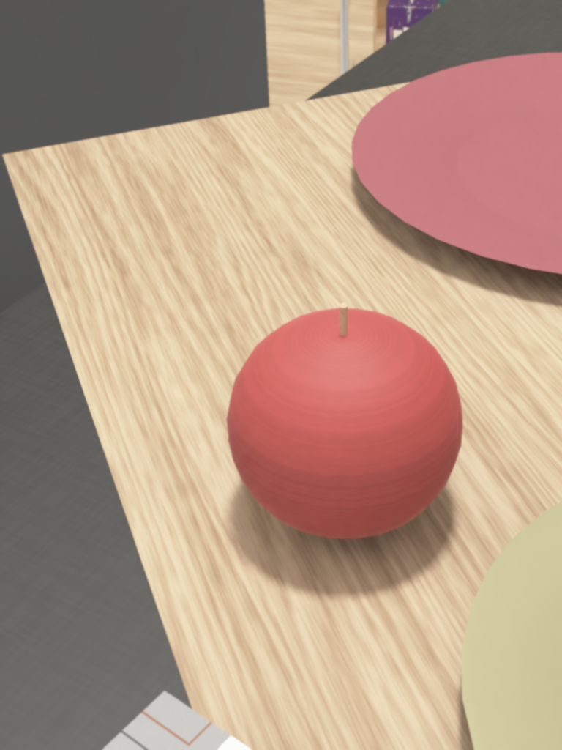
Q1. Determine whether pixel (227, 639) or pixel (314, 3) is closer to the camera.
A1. Pixel (227, 639).

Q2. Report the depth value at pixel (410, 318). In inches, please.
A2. ~18.8 inches.

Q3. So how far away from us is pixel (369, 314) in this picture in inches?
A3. ~14.1 inches.

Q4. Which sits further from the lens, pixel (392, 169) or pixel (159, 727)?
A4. Pixel (392, 169).

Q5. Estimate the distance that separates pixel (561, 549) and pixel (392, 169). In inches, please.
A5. ~10.3 inches.

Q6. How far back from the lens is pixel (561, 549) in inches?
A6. ~13.7 inches.

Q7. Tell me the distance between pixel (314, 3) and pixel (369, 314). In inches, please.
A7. ~47.7 inches.

